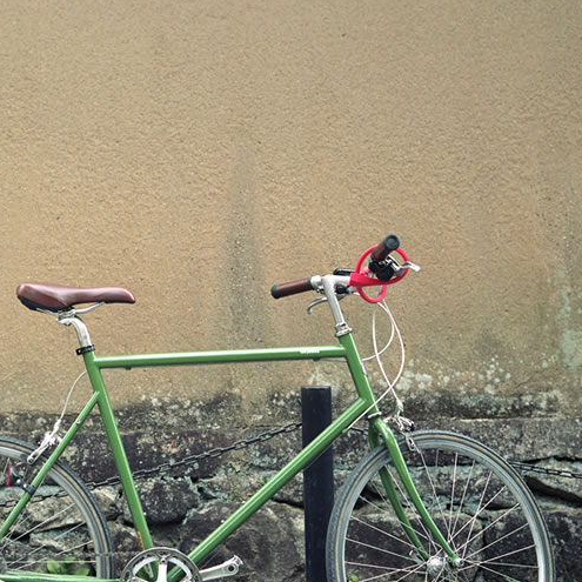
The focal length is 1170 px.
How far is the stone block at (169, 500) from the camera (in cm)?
504.3
